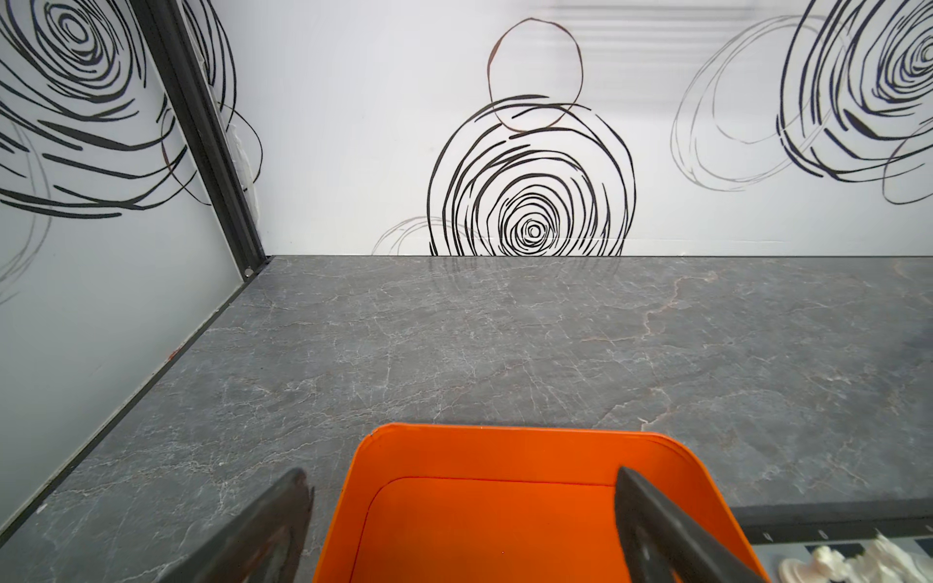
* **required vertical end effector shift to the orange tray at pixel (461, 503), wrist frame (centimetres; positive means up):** -11.1
